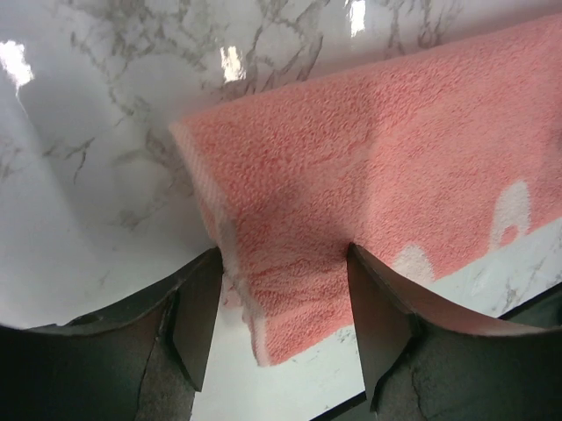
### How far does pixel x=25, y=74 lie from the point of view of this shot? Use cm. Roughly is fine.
I'd estimate 10 cm.

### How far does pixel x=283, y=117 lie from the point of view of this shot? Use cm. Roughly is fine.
I'd estimate 11 cm.

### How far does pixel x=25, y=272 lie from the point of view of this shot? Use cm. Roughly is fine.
I'd estimate 12 cm.

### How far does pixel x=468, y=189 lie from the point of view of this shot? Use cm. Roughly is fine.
I'd estimate 17 cm.

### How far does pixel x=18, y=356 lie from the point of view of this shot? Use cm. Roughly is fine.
I'd estimate 4 cm.

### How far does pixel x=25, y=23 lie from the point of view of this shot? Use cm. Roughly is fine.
I'd estimate 9 cm.

